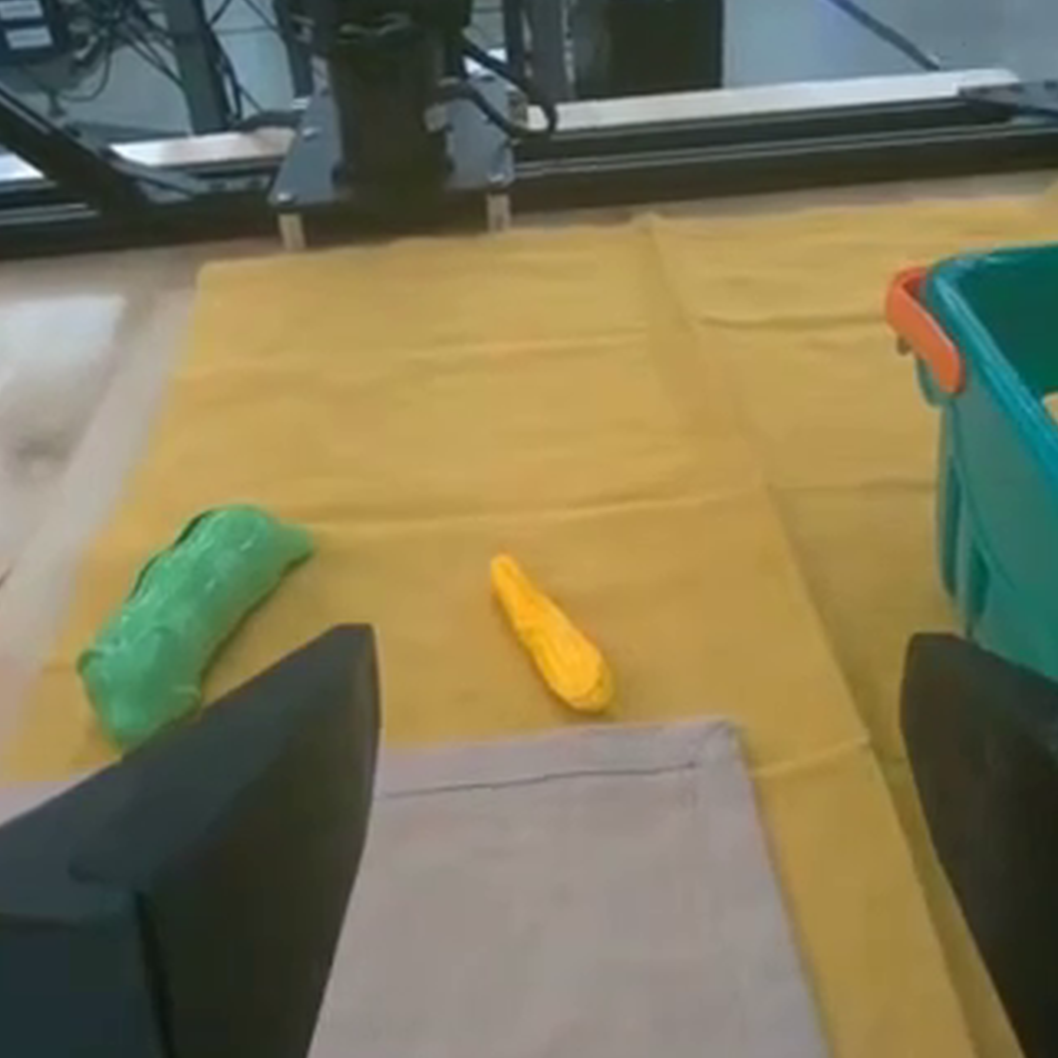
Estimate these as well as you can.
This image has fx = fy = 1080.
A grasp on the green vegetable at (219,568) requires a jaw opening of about 2.8 centimeters.
